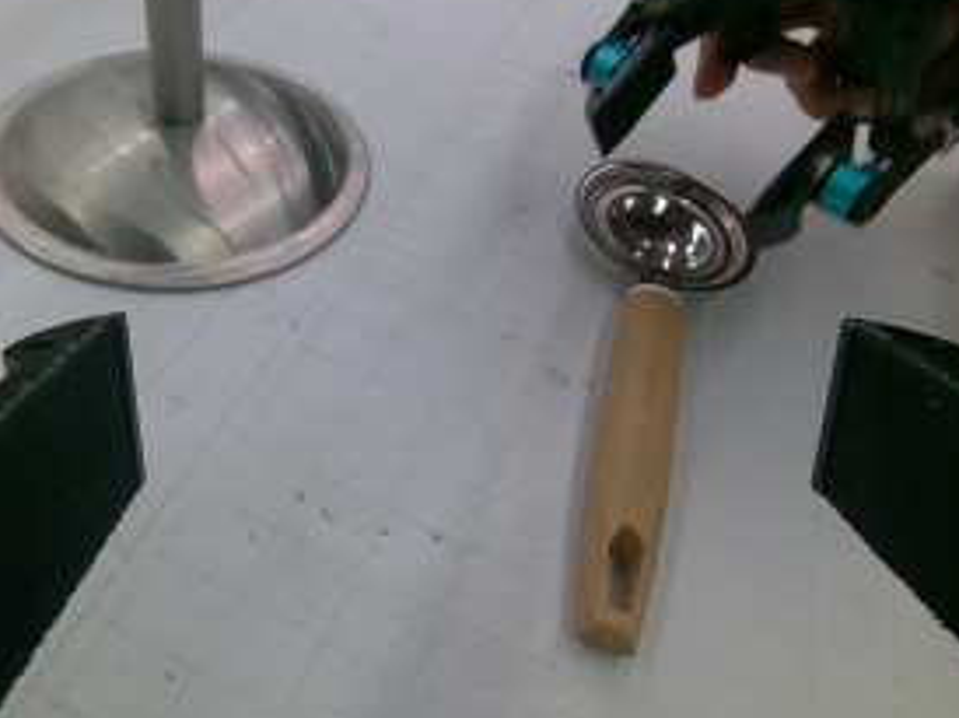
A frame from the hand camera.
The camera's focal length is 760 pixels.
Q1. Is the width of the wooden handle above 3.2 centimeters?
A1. No.

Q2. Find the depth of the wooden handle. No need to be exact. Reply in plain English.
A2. I'd say 23 centimeters.

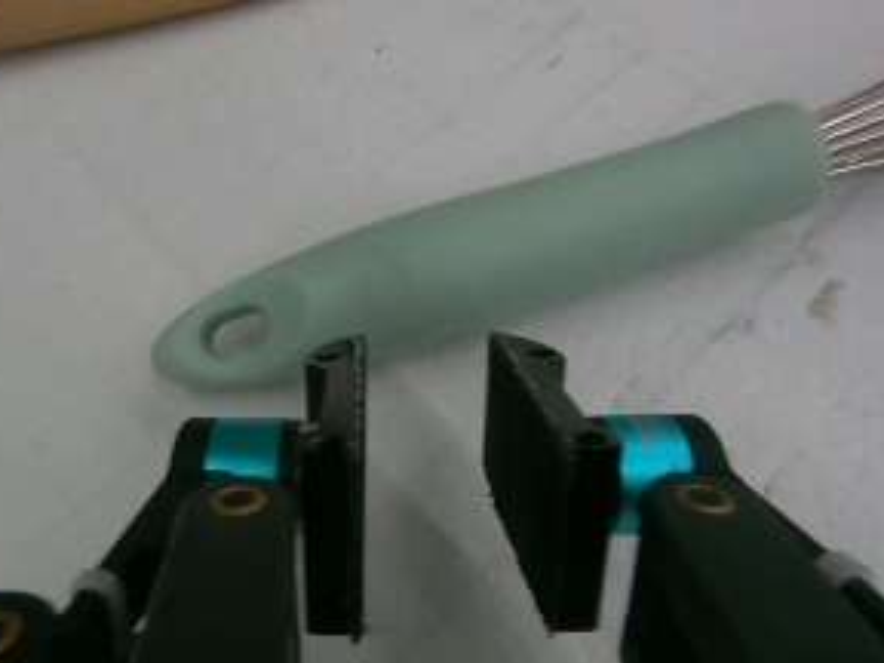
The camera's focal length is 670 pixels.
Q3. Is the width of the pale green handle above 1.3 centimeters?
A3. Yes.

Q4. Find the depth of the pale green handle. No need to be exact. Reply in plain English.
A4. I'd say 12 centimeters.

